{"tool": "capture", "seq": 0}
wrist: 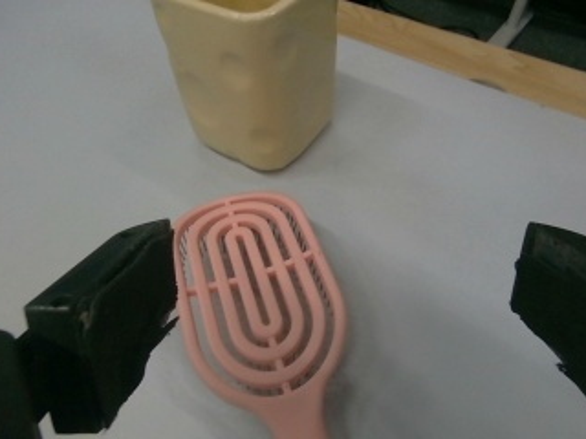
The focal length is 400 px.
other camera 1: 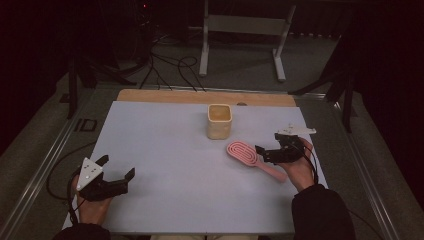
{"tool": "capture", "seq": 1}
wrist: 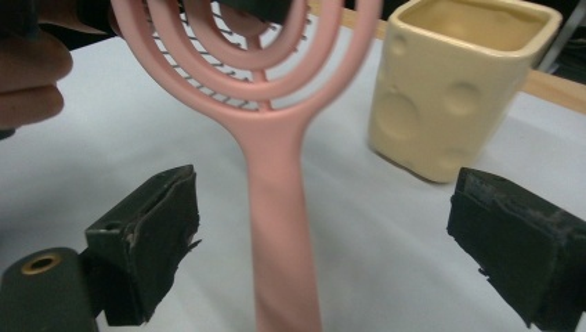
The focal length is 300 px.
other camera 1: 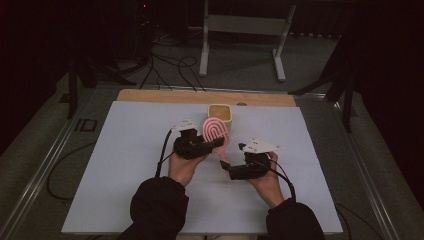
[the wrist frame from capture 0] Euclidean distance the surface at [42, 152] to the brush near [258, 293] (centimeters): 21.6
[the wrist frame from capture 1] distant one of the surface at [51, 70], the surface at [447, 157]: surface at [447, 157]
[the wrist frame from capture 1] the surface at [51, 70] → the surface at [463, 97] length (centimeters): 20.1
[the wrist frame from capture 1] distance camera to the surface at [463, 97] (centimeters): 17.3
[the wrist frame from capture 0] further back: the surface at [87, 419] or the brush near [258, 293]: brush near [258, 293]
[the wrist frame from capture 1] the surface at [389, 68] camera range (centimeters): 19.7
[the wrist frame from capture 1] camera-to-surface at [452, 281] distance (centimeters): 18.4
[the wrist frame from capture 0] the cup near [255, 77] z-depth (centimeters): 20.5
